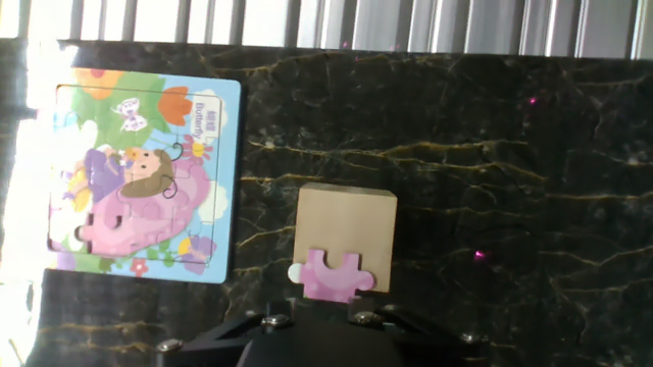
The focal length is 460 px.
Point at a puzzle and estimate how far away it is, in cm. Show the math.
Location: (146, 125)
Opposite edges: (128, 274), (144, 73)
Apparent size = sqrt((144 - 128)^2 + (274 - 73)^2) = 202 px
Real size: about 14.8 cm
Depth = focal length * real size / apparent size = 460 * 14.8 / 202 = 33.7 cm
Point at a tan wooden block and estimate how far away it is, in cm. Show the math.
Location: (345, 213)
Opposite edges: (296, 232), (391, 241)
Apparent size = sqrt((391 - 296)^2 + (241 - 232)^2) = 95 px
Real size: about 5.8 cm
Depth = focal length * real size / apparent size = 460 * 5.8 / 95 = 28.1 cm
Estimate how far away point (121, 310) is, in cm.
34.7
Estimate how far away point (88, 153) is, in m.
0.338
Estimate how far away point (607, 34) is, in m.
0.326
